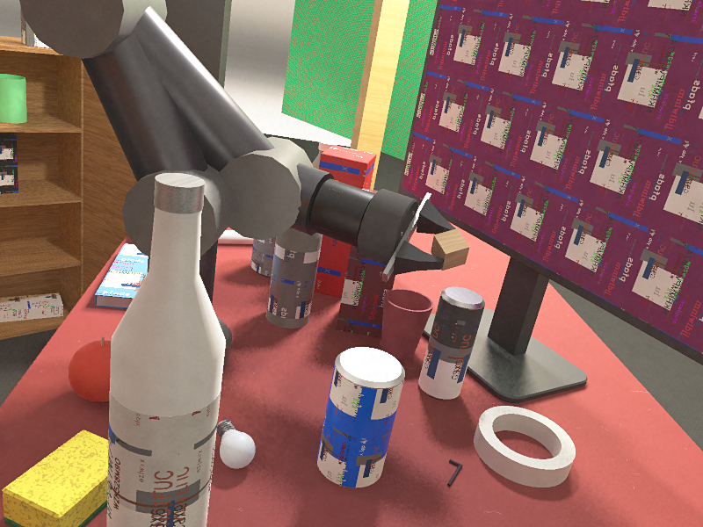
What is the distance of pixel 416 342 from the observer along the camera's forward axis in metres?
0.810

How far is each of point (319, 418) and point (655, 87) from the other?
0.512 metres

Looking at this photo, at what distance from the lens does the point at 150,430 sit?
15.76 inches

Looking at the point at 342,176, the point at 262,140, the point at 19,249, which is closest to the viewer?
the point at 262,140

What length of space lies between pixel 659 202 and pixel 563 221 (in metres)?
0.126

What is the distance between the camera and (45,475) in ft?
1.579

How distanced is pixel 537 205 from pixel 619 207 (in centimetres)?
12.0

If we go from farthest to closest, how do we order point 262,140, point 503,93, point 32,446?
point 503,93, point 262,140, point 32,446

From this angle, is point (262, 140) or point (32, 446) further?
point (262, 140)

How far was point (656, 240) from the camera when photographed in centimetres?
65.6

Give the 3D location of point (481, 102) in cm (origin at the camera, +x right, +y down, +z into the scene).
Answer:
(18.7, -23.2, 86.7)

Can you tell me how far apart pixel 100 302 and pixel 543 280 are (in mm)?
598

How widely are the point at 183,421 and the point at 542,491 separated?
0.397 meters

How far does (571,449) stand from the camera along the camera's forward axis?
2.142 ft

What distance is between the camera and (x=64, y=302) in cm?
200.0

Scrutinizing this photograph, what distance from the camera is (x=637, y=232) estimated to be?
2.213 ft

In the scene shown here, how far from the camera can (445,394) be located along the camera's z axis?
732mm

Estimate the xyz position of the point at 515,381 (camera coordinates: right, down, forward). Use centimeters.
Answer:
(21.5, 15.5, 79.2)

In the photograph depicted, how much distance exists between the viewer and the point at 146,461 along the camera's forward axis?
16.14 inches

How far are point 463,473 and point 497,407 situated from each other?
0.108 metres

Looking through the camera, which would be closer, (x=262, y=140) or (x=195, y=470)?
(x=195, y=470)

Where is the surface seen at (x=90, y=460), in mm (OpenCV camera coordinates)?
(-218, 165, 504)
